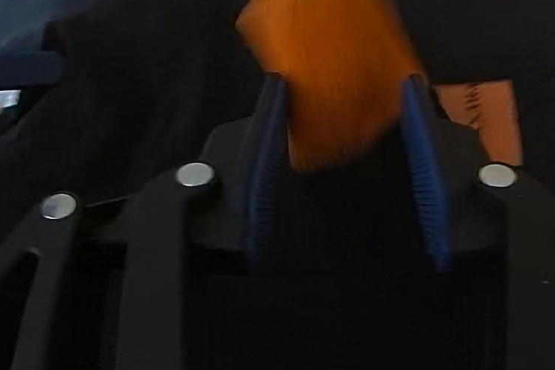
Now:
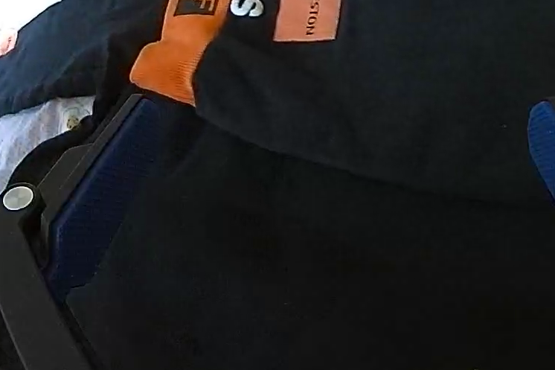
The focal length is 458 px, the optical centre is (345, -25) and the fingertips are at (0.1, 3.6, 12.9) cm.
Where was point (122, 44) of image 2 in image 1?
[62, 30]
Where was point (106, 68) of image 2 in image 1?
[43, 52]
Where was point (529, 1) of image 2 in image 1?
[545, 39]
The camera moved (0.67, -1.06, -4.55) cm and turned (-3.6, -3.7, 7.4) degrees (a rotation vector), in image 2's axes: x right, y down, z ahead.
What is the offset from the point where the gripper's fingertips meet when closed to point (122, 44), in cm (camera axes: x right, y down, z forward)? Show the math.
In image 1: (62, 30)
Lens distortion: too large to triangulate
Depth by eye ≈ 29.9 cm
Right of the camera ≈ -16.1 cm
Down from the camera ≈ 4.9 cm
Offset = (right, down, depth) - fingertips = (-16.1, 4.9, 29.9) - (0.1, 3.6, 12.9) = (-16.2, 1.3, 17.0) cm
Between the fingers? no
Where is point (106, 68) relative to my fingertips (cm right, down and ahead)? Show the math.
In image 1: (43, 52)
Lens distortion: too large to triangulate
Depth by eye ≈ 28.3 cm
Right of the camera ≈ -16.6 cm
Down from the camera ≈ 6.4 cm
Offset = (right, down, depth) - fingertips = (-16.6, 6.4, 28.3) - (0.1, 3.6, 12.9) = (-16.7, 2.8, 15.4) cm
Between the fingers? no
